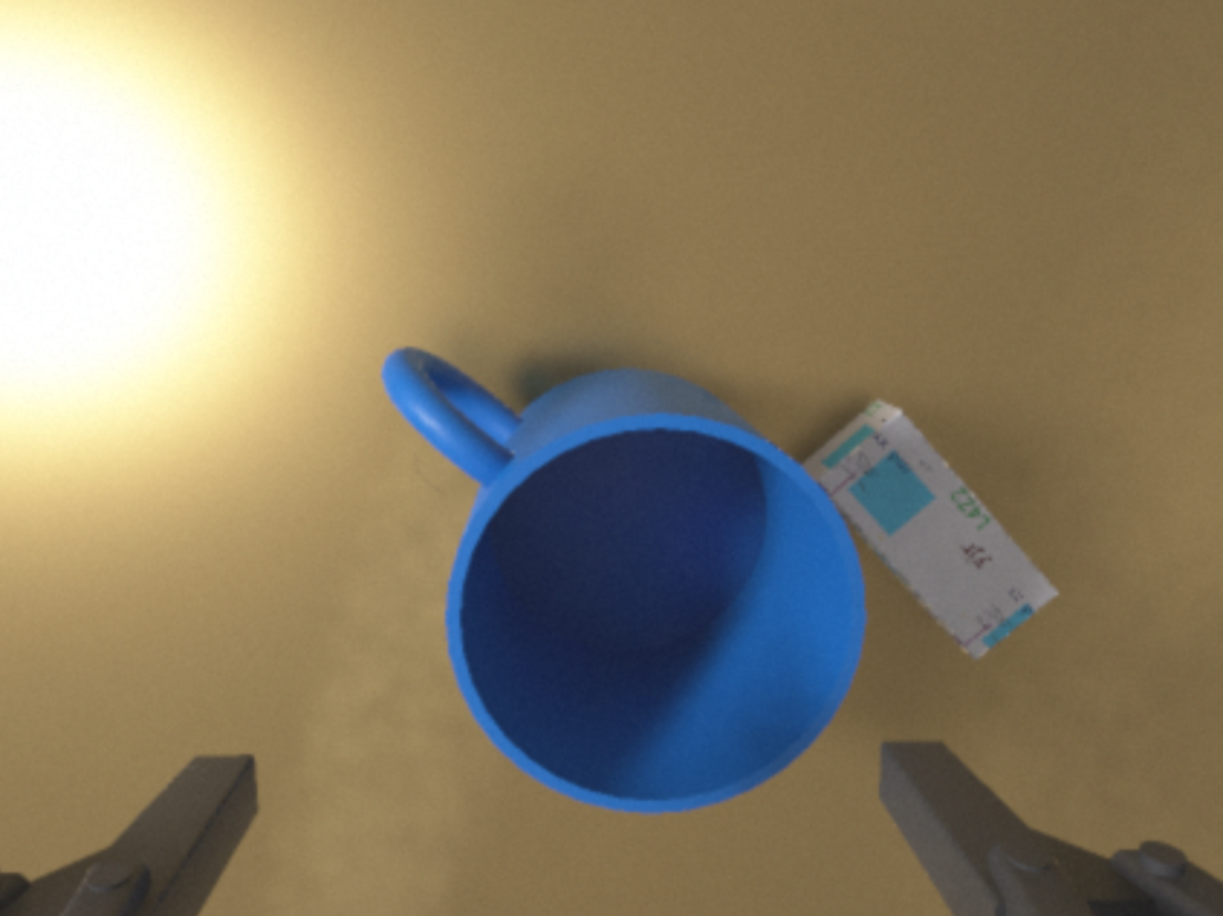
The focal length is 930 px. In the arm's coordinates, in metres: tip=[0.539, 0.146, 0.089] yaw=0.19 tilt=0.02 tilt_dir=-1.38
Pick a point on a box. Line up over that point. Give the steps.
Box: at (929, 527)
Where the gripper would land: (563, 521)
Gap right in the image ≈ 0.103 m
Gap up in the image ≈ 0.001 m
Image right, in the arm's axes = (cos(yaw), sin(yaw)) = (cos(0.19), sin(0.19)) = (0.982, 0.189)
Image up, in the arm's axes = (-sin(yaw), cos(yaw)) = (-0.189, 0.982)
Move = gap right × image right + gap up × image up = 0.103 × (0.982, 0.189) + 0.001 × (-0.189, 0.982) = (0.101, 0.020) m
Goal = tip + move = (0.539, 0.146) + (0.101, 0.020) = (0.640, 0.166) m
Length of the move = √(0.101² + 0.020²) = 0.103 m
Lined up before moving (within 0.02 m)? 0.103 ≥ 0.02, so no
